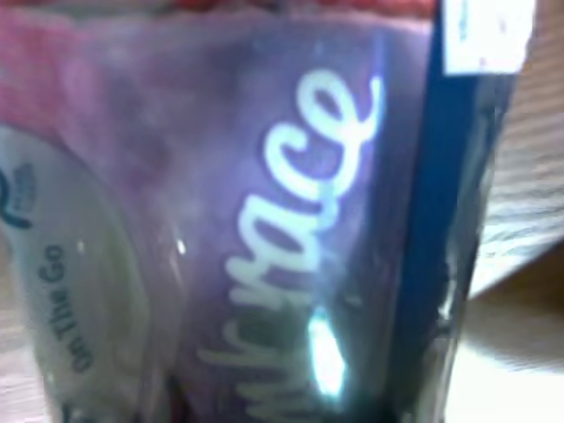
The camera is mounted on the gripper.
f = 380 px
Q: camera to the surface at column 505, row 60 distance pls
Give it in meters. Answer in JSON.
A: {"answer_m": 0.098}
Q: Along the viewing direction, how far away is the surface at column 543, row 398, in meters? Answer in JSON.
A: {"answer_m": 0.127}
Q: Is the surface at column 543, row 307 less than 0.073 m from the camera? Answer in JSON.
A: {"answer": false}
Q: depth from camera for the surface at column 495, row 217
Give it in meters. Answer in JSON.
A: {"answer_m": 0.109}
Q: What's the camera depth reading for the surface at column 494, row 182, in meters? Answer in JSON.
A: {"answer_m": 0.106}
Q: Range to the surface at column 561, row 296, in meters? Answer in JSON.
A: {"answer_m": 0.116}
